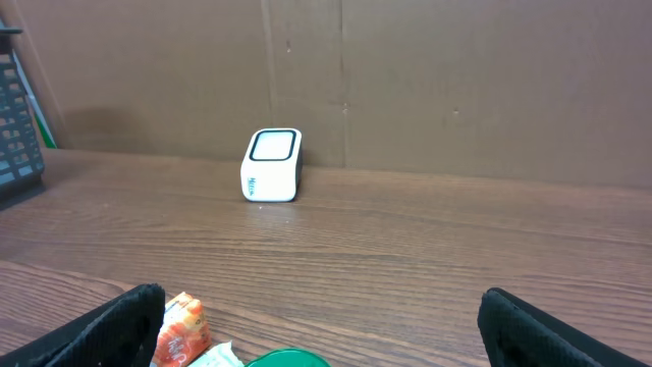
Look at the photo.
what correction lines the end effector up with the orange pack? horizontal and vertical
114 millimeters left; 155 millimeters down
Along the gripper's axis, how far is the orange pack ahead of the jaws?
121 millimeters
